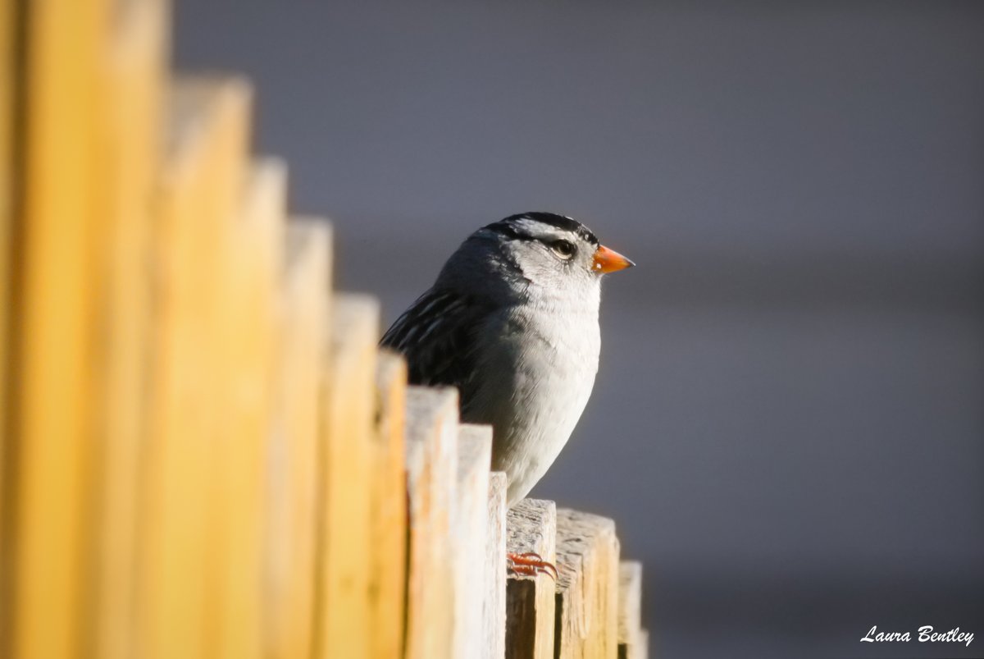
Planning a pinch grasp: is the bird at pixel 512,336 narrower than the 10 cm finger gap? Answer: yep
